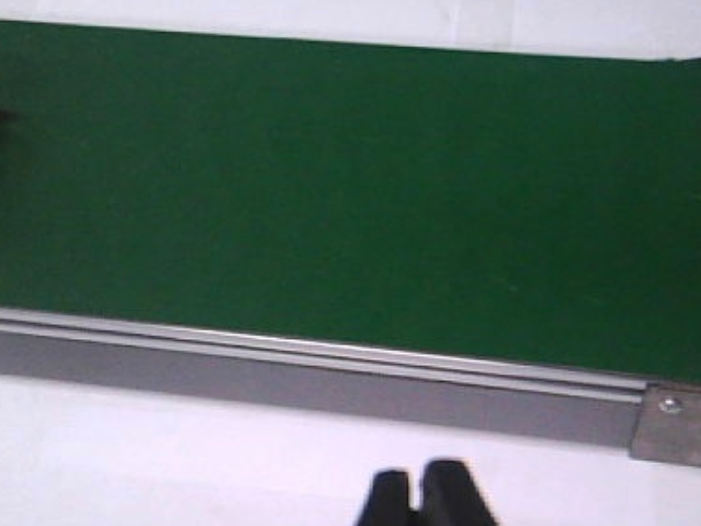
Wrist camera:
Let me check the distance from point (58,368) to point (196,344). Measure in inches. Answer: 4.3 in
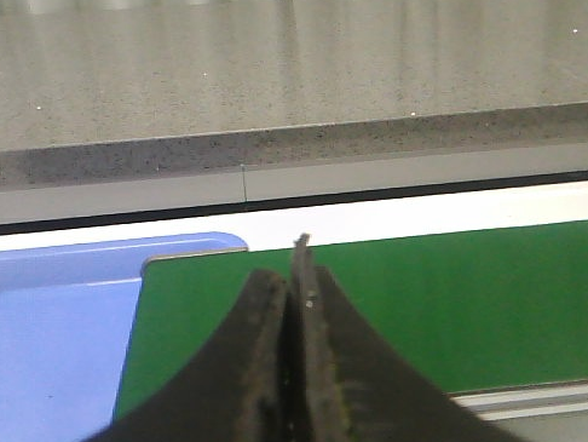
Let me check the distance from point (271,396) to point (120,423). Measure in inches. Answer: 0.7 in
